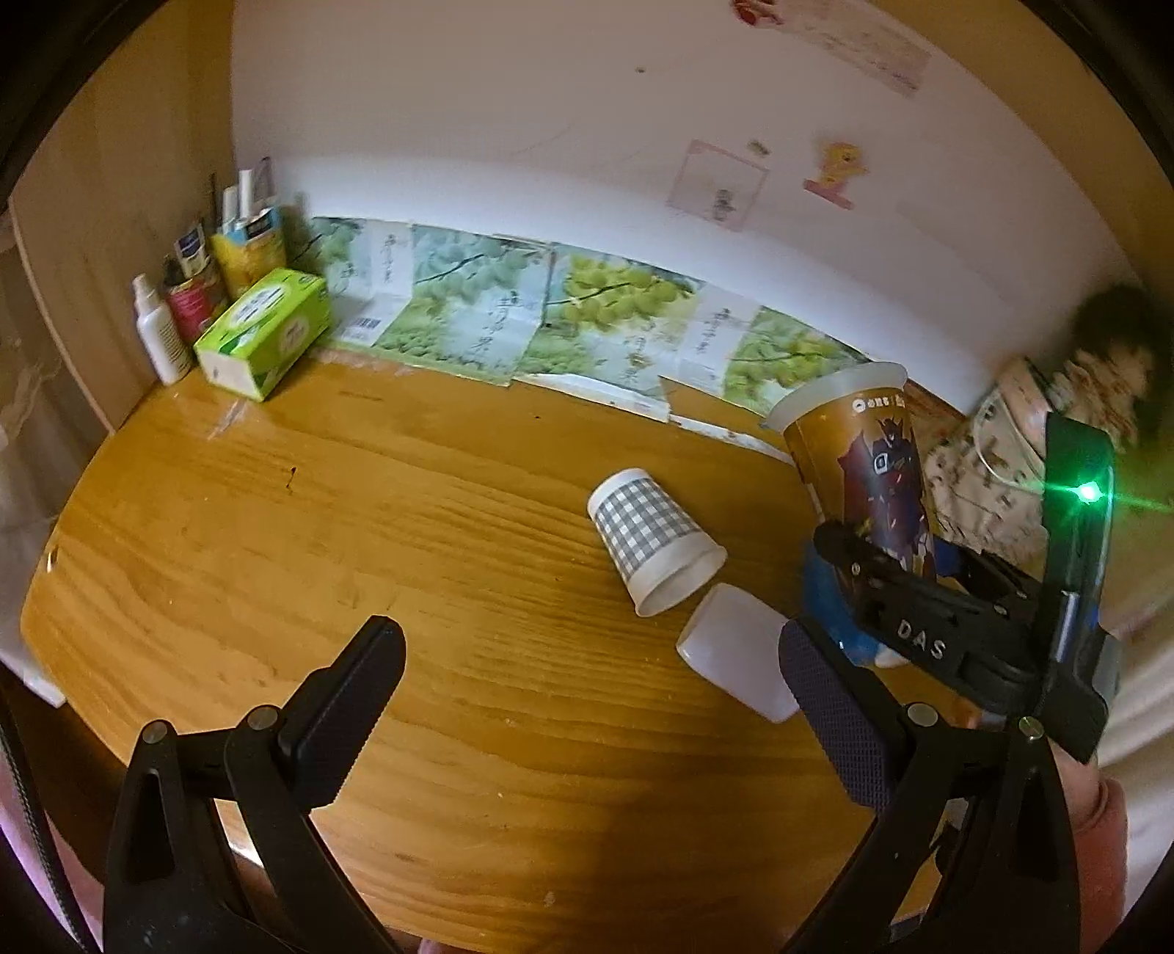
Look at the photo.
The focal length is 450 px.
Q1. From this vantage point, how far off is the green tissue box @ (265,330)?
(A) 310 mm (B) 448 mm
A1. A

Q2. How long is the small checked paper cup @ (657,539) from one end to the other?
(A) 61 mm (B) 103 mm (C) 36 mm (D) 173 mm
A2. B

Q3. Could a parallel gripper set to 24 mm close around the small checked paper cup @ (657,539)?
(A) No (B) Yes
A3. A

Q4. Which is further off, the worktop @ (367,514) or the plain white cup @ (742,653)?
(A) the plain white cup (B) the worktop
A4. B

